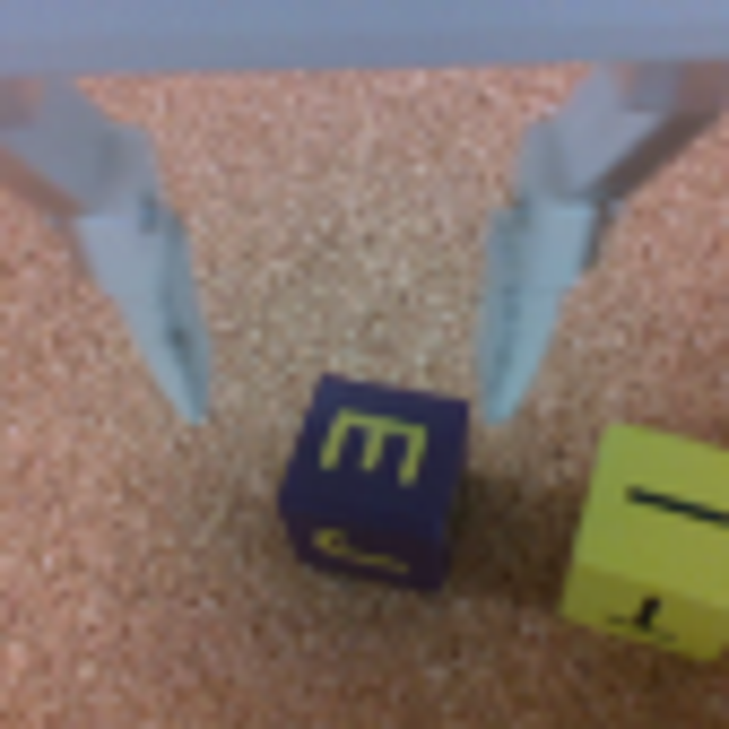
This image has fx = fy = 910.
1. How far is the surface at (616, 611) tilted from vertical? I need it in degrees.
1°.
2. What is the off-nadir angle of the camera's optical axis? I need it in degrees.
33°.
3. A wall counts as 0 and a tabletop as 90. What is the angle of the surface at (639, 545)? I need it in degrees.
87°.
